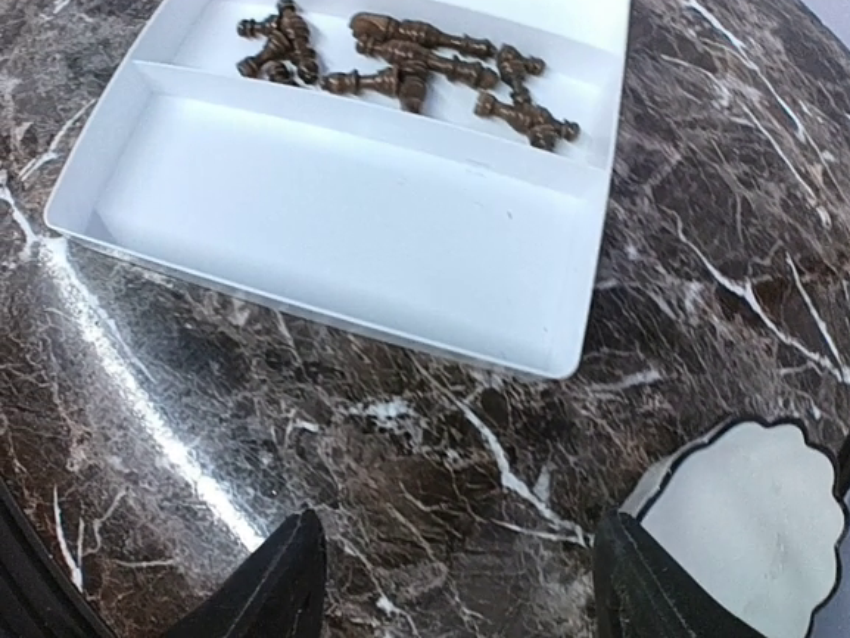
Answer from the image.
> How long is a straight line from the fingertips to the white tray seen at (433, 233) (centimetres)? A rough figure will do.
17 cm
